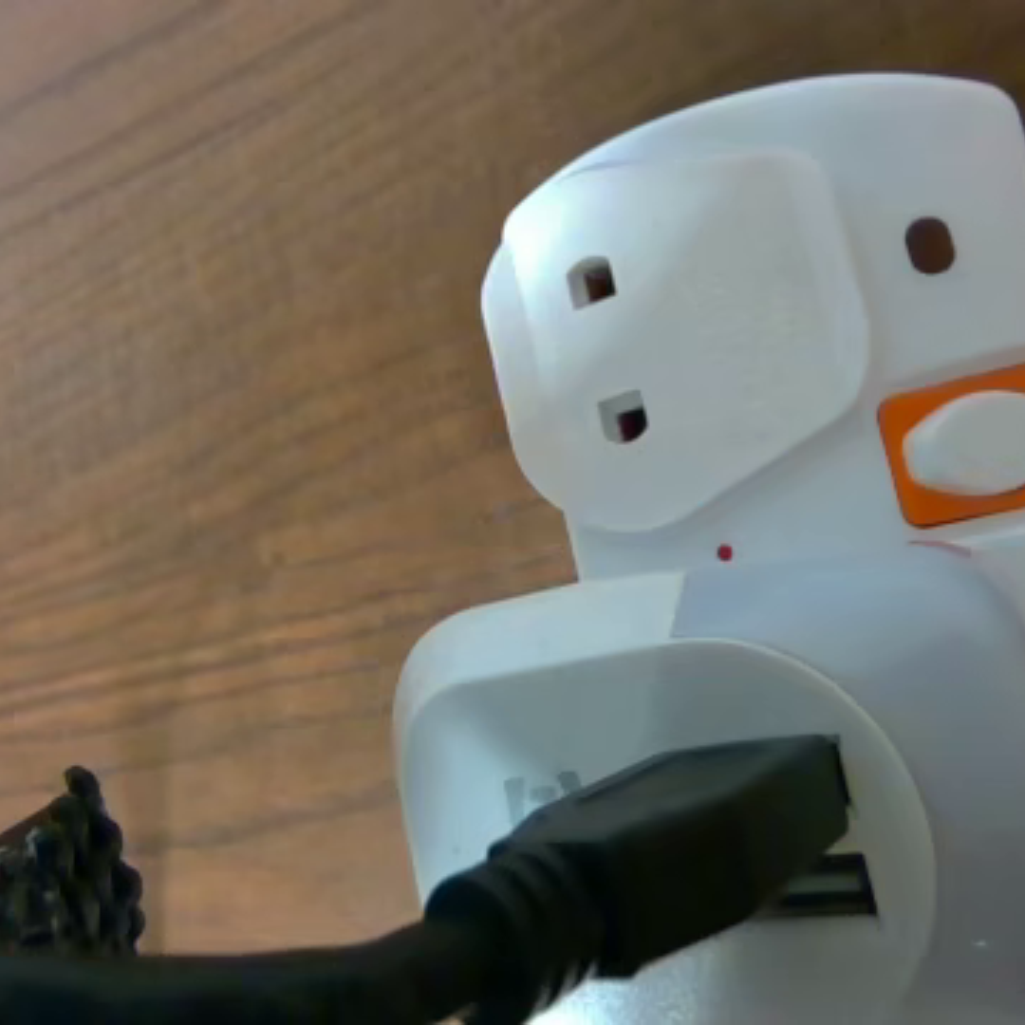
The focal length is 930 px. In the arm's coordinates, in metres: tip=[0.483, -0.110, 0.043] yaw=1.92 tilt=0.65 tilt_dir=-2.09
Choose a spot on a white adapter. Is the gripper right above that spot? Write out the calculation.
White adapter: pixel (798, 382)
Spot straight below the gripper: (550, 847)
Offset right in the picture ≈ 0.021 m
Offset up in the picture ≈ 0.050 m
Picture right, in the arm's axes = (cos(yaw), sin(yaw)) = (cos(1.92), sin(1.92)) = (-0.342, 0.940)
Picture up, in the arm's axes = (-sin(yaw), cos(yaw)) = (-0.940, -0.342)
Move = offset right × picture right + offset up × picture up = 0.021 × (-0.342, 0.940) + 0.050 × (-0.940, -0.342) = (-0.054, 0.003) m
Goal = tip + move = (0.483, -0.110) + (-0.054, 0.003) = (0.429, -0.107) m
Distance to move = √((-0.054)² + 0.003²) = 0.054 m
Lined up (within 0.02 m)? 0.054 ≥ 0.02, so no
